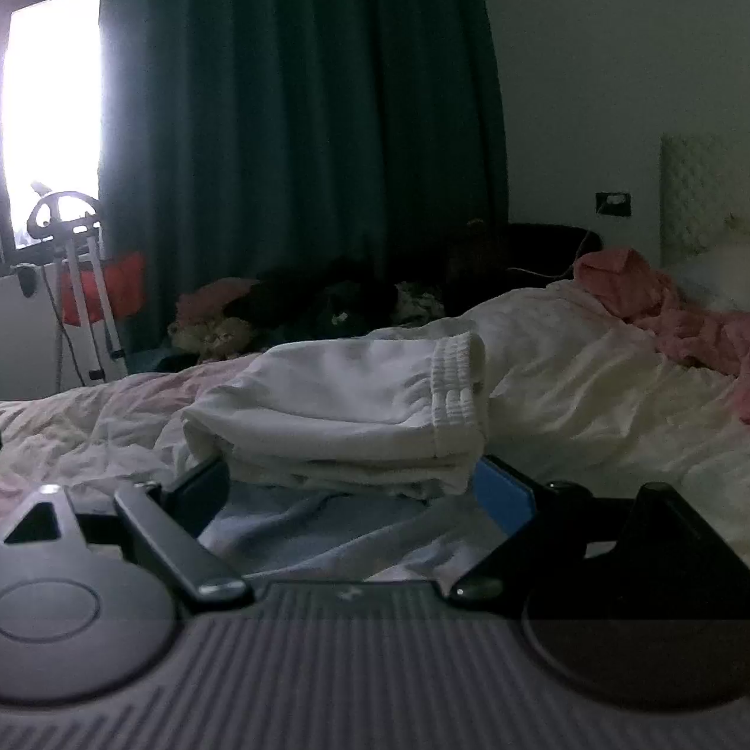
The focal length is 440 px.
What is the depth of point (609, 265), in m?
0.81
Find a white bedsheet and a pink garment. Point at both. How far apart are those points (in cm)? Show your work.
White bedsheet: at (587, 404), depth ≈ 53.3 cm
Pink garment: at (198, 305), depth ≈ 146.4 cm
Offset in the image plane ≈ 90.4 cm
Depth offset = 146.4 − 53.3 = 93.1 cm
Straight-line distance = √(offset in the image plane² + depth offset²) = √(90.4² + 93.1²) = 129.8 cm
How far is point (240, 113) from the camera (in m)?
1.46
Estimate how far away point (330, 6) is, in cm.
139.4
